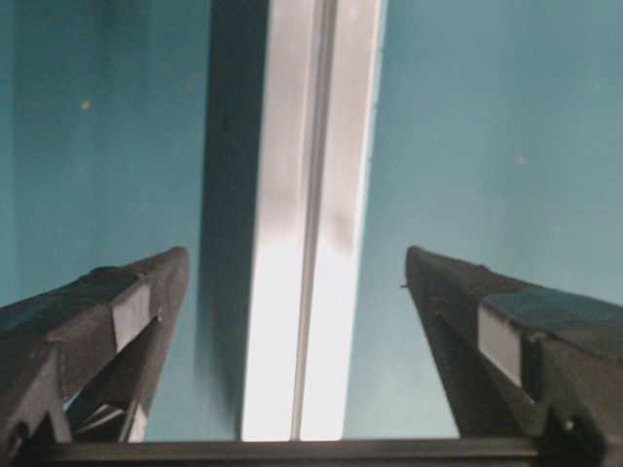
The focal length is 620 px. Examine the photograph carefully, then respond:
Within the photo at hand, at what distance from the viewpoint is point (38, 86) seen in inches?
8.86

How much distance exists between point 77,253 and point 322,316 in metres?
0.105

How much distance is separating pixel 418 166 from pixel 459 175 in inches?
0.65

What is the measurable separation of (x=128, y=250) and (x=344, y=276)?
0.308ft

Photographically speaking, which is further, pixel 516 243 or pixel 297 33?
pixel 516 243

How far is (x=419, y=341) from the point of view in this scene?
24.9 cm

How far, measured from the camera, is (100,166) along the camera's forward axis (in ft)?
0.759

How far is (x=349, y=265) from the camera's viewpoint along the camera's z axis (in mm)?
187

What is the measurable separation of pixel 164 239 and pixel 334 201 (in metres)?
0.084

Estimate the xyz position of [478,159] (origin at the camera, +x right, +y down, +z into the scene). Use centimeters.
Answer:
(6.7, -2.7, 23.4)

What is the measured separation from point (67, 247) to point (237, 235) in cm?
6.5

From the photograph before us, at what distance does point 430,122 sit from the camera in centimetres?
23.1

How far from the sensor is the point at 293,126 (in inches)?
6.95

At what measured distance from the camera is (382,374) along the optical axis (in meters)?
0.251

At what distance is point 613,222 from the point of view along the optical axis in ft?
0.790

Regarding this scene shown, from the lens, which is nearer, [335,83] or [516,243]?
[335,83]

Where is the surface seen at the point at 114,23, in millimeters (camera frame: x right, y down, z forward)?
(-67, -74, 222)

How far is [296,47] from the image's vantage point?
0.567 feet

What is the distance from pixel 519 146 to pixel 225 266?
0.121 metres

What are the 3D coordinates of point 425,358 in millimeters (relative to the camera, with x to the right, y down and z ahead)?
(51, 52, 250)

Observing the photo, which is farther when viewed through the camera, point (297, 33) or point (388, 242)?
point (388, 242)
